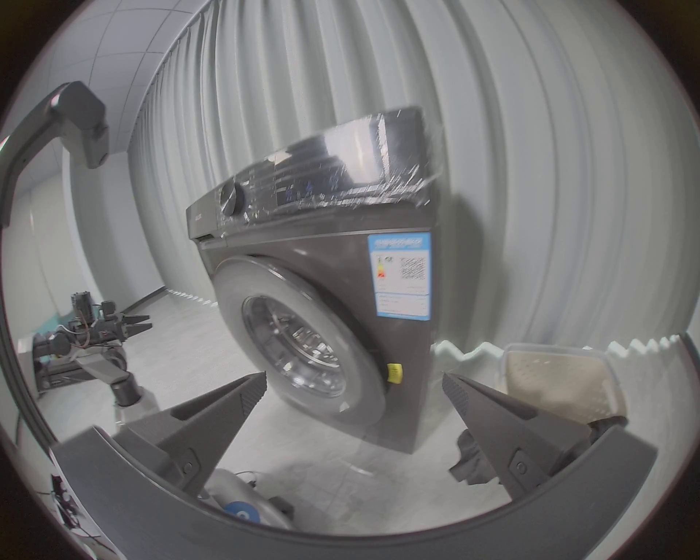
Is the energy label more than 1 inch in width? True or false? True
how far away is the energy label near (399, 257) from the small yellow sticker near (395, 368)
Report lengths in inches. No need to be exact. 7 inches
